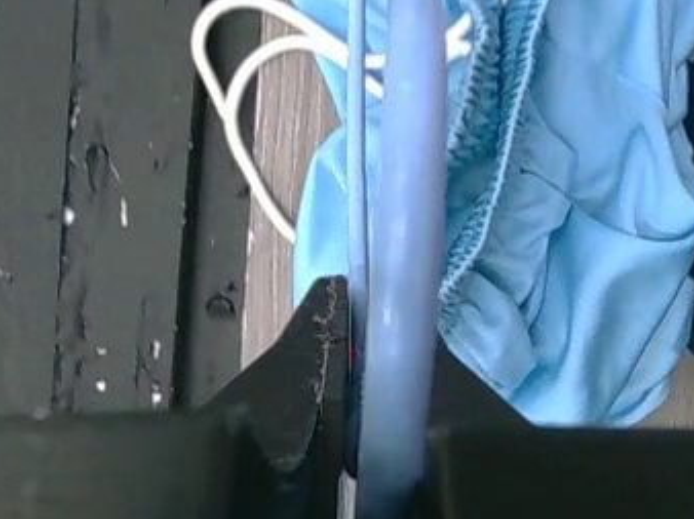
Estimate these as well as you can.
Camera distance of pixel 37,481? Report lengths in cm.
Approximately 3.4 cm.
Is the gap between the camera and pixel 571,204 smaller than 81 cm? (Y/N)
Y.
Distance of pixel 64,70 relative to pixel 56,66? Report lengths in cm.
Approximately 0.4 cm.
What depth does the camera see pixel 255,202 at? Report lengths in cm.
Approximately 39.3 cm.
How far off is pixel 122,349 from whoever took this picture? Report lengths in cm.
Approximately 41.1 cm.
